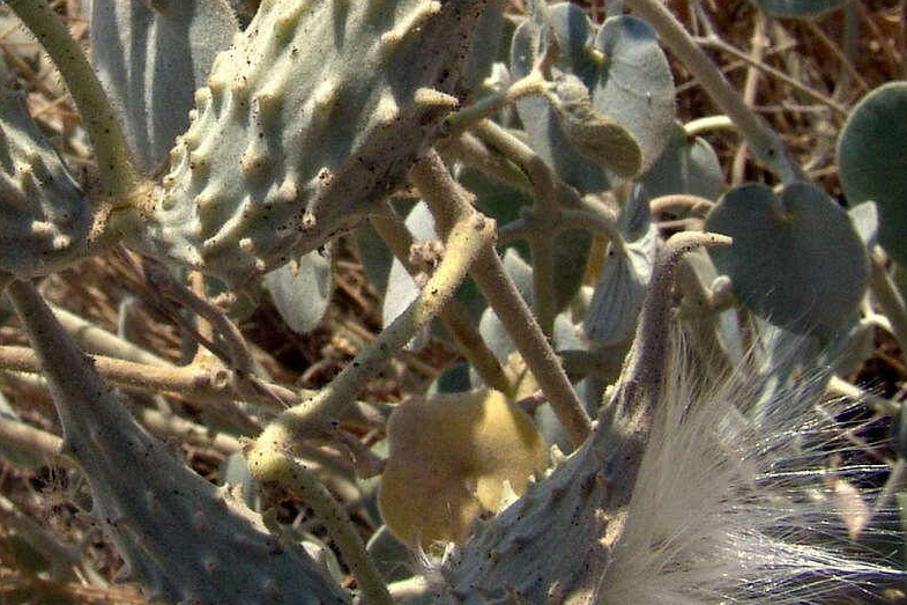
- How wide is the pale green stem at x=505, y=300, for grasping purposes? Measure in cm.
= 0.4
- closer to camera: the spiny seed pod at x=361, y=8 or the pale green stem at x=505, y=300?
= spiny seed pod
